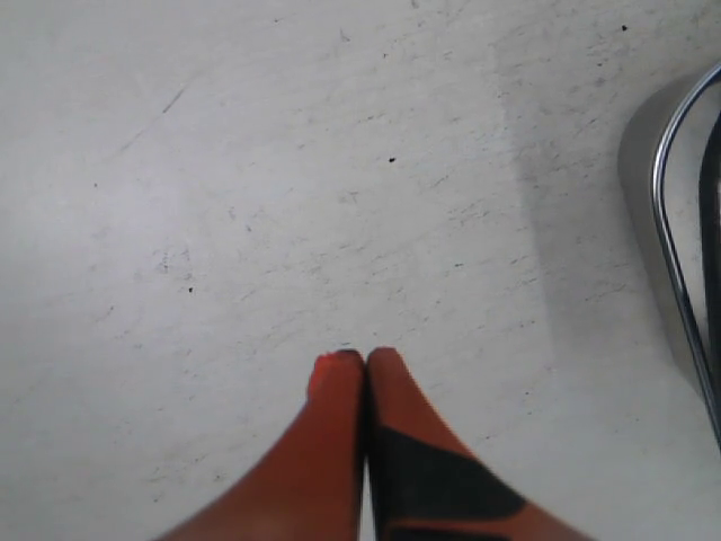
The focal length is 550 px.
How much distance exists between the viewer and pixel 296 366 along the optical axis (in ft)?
0.797

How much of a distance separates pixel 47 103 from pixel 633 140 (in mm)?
228

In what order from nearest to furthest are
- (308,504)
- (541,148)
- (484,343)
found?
(308,504), (541,148), (484,343)

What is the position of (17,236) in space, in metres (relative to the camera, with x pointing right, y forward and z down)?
(-0.147, 0.242, -0.004)

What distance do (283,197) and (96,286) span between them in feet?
0.307

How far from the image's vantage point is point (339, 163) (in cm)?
22.1

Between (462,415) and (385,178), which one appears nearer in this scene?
(385,178)

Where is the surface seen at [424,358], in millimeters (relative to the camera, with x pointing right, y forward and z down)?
(28, 236, 48)

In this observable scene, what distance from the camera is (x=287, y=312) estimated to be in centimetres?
23.7

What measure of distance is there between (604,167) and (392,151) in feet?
0.262

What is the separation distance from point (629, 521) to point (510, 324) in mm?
104

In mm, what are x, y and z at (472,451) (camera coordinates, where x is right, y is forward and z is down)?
(50, 243, 90)

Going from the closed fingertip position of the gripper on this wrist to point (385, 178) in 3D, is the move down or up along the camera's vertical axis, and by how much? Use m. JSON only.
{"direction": "up", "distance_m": 0.058}

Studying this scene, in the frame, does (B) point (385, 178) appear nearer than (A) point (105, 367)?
Yes

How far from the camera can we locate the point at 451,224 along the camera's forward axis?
8.73 inches

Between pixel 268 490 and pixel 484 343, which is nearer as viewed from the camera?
pixel 268 490

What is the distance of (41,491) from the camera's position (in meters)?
0.273

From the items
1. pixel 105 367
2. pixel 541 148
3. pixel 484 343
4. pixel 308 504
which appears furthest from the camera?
pixel 105 367

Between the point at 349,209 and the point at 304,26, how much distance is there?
0.071 metres

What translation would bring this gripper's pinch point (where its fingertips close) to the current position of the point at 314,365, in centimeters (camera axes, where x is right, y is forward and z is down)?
(-2.0, 11.8, 2.0)

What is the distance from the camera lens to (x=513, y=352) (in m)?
0.231

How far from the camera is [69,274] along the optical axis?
244mm

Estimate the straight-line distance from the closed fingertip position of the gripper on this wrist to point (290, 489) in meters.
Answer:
0.052

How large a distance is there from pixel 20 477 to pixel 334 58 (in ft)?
0.814

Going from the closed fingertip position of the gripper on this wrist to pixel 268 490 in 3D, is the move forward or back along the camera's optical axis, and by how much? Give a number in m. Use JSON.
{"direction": "back", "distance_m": 0.052}

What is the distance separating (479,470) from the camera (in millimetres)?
73

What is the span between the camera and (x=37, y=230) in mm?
241
